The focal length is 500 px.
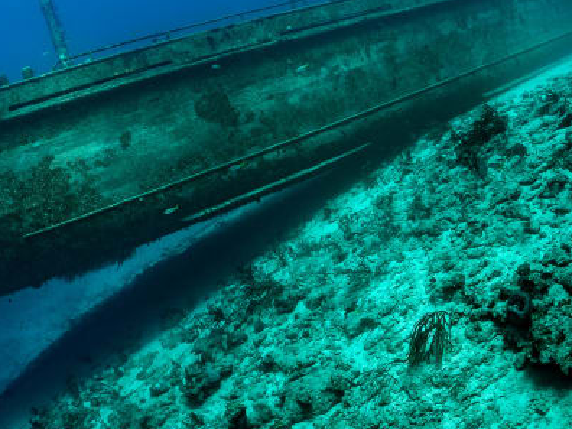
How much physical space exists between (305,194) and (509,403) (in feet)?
21.7

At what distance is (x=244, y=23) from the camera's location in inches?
301

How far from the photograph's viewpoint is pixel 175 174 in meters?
7.06

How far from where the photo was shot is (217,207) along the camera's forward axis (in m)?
7.54

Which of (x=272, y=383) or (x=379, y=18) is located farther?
(x=379, y=18)

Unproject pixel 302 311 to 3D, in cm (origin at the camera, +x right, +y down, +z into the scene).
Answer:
(11, 104, 551)

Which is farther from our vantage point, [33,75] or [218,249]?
[218,249]

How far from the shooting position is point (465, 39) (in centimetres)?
1086

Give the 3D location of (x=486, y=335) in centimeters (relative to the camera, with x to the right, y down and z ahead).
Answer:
(130, 85, 390)

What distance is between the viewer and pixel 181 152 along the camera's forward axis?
279 inches

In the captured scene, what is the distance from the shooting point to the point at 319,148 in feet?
27.6

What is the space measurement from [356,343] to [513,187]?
2.32 m

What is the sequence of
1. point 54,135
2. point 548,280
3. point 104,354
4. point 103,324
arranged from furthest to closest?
point 103,324 > point 104,354 > point 54,135 > point 548,280

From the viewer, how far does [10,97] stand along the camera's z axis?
596cm

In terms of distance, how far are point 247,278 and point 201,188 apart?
4.89ft

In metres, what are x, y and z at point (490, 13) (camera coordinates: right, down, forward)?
(3.92, -4.11, 11.65)

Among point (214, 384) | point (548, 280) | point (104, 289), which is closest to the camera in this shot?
point (548, 280)

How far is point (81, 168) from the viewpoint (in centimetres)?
640

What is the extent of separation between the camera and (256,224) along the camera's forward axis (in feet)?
31.7

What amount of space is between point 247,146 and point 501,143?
10.5 ft

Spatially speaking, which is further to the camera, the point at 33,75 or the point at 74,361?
the point at 74,361

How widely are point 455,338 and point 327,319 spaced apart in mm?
1380

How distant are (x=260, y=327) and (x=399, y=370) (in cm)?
198
